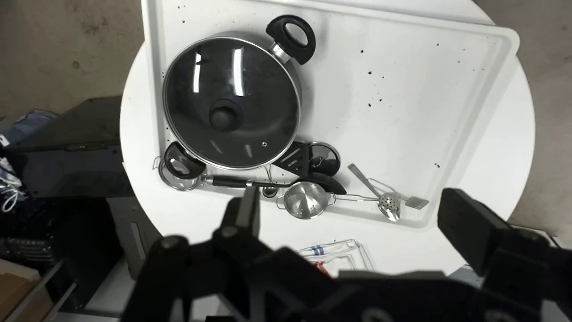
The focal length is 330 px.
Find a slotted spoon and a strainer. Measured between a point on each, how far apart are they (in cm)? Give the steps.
Slotted spoon: at (389, 206), depth ≈ 70.7 cm
Strainer: at (306, 200), depth ≈ 69.7 cm
Gap in the image plane ≈ 17.8 cm
Depth gap = 70.7 − 69.7 = 1.0 cm
Distance = √(gap in the image plane² + depth gap²) = √(17.8² + 1.0²) = 17.8 cm
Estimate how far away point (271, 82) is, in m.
0.568
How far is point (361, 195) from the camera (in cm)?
74.4
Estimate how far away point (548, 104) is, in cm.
126.9
